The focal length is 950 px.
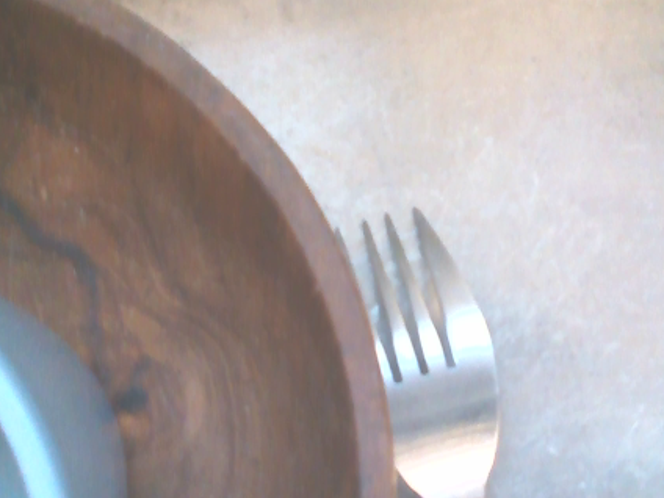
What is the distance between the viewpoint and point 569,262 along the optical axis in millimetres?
218

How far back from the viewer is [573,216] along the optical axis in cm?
21.9

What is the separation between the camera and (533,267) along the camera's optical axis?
0.714ft

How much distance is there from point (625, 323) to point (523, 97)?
2.24 inches

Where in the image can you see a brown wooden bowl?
(230, 392)

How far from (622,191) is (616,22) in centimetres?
4.0

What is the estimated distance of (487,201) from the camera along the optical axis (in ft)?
0.718

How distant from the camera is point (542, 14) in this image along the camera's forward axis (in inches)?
8.76

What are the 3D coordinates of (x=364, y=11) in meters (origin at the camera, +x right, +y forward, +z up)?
(0.007, 0.221, 0.055)

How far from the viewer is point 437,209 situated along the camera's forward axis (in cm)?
21.8

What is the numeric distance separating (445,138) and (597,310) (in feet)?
0.173

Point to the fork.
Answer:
(442,343)

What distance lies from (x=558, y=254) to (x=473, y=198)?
0.076 feet

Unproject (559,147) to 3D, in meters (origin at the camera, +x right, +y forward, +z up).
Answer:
(0.053, 0.220, 0.023)

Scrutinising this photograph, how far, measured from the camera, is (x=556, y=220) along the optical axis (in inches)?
8.62

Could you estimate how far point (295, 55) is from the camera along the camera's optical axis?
0.220 meters
